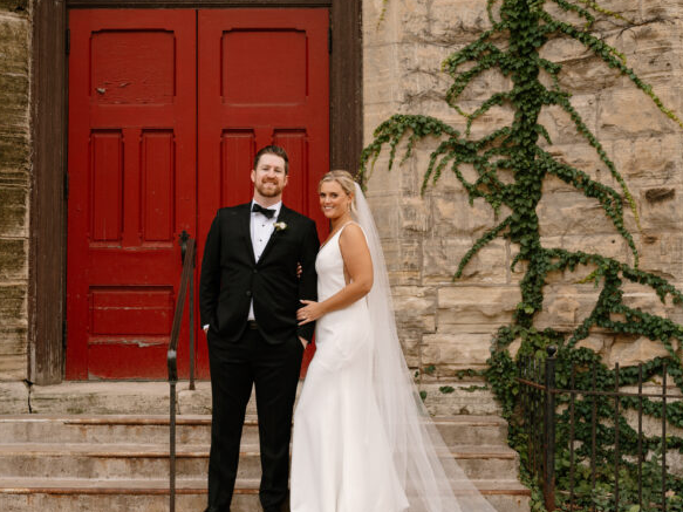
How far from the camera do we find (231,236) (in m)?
5.13

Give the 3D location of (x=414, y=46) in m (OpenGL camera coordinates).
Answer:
(0.49, 1.43, -6.48)

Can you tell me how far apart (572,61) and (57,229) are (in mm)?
3717

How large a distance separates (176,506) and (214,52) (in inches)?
128

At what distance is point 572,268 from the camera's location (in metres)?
6.37

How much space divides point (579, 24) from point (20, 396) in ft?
14.7

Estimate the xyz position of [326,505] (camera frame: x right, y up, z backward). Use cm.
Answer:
(-8, -127, -491)

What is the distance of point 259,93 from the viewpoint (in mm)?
6926

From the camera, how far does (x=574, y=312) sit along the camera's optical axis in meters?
6.36

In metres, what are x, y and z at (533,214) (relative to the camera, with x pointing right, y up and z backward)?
(1.29, 0.28, -6.42)

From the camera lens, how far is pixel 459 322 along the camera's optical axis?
6473 millimetres

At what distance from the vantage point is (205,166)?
6.88 metres

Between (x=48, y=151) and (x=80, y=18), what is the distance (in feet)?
3.36

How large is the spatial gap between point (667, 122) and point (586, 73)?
2.04 feet

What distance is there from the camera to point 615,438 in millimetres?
5376

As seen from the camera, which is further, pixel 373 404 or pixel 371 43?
pixel 371 43

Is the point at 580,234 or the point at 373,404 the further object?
the point at 580,234

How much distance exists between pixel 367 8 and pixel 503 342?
248 centimetres

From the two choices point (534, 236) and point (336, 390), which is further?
point (534, 236)

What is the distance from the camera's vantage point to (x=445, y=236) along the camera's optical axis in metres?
6.47

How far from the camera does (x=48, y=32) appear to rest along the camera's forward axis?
671 cm
